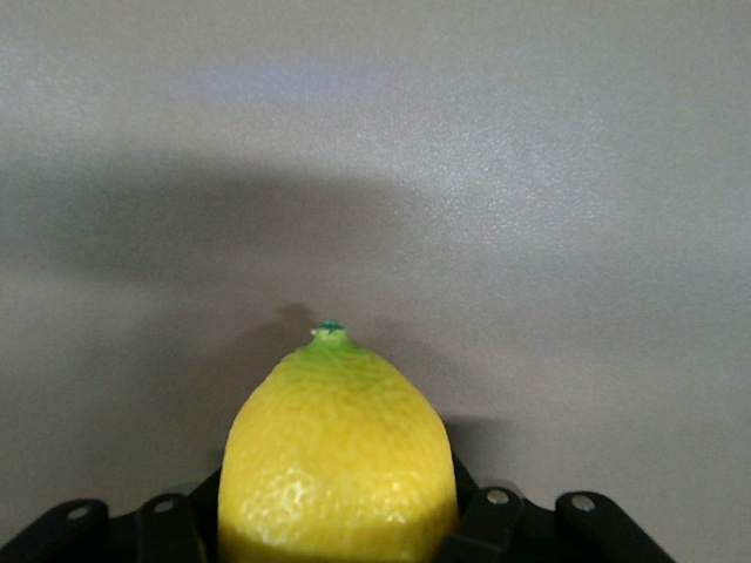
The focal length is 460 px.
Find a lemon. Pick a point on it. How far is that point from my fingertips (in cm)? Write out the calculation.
Where the fingertips would meet: pixel (348, 448), depth ~ 16.4 cm
Lemon: pixel (337, 468), depth ~ 9.5 cm
Ahead = object depth - fingertip depth = 9.5 - 16.4 = -6.9 cm
Right of the fingertips ~ 0.2 cm
Down from the fingertips ~ -2.1 cm
Total distance = sqrt(ahead**2 + right**2 + down**2) = sqrt((-6.9)**2 + 0.2**2 + (-2.1)**2) = 7.2 cm
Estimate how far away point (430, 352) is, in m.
0.143
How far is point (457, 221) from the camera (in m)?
0.135
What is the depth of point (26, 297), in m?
0.131
